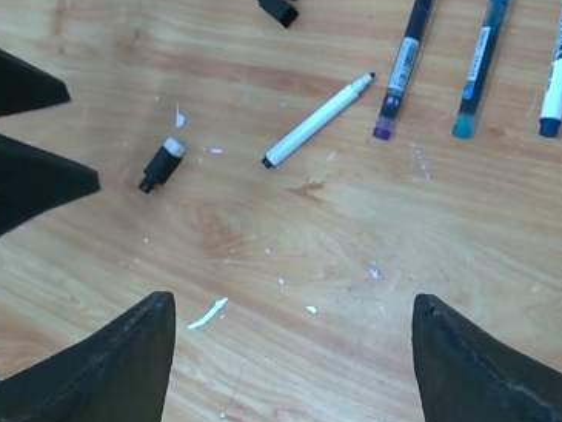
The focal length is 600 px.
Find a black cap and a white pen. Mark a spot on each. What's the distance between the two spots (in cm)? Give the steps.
Black cap: at (268, 0), depth: about 38.3 cm
White pen: at (348, 94), depth: about 35.1 cm
Offset in the image plane: about 8.3 cm
Depth offset = 38.3 - 35.1 = 3.2 cm
Total distance = sqrt(offset in the image plane^2 + depth offset^2) = sqrt(8.3^2 + 3.2^2) = 8.9 cm
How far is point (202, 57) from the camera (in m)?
0.414
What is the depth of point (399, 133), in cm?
34.0
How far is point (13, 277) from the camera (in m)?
0.461
